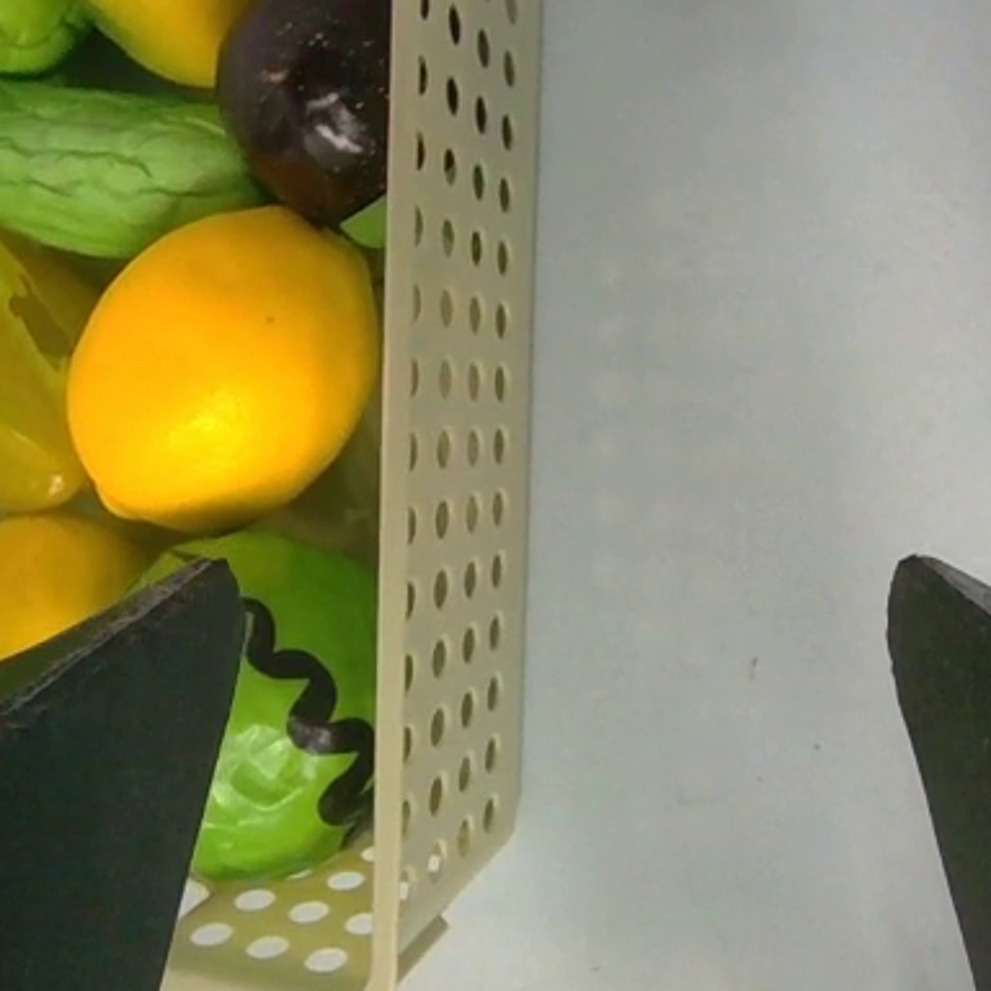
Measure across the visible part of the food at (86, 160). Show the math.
Actual span ≈ 4.2 cm
Endpoints: (76, 252), (95, 90)
Apparent span = √((95 - 76)² + (252 - 90)²) = 163 px
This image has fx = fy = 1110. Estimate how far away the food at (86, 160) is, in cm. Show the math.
Depth = focal length × actual span / apparent span = 1110 × 4.2 / 163 = 28.6 cm
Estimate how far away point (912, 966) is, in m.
0.257
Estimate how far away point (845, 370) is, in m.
0.259
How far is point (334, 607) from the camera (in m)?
0.252
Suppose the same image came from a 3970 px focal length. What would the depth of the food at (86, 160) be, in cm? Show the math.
Depth = focal length × actual span / apparent span = 3970 × 4.2 / 163 = 102.3 cm
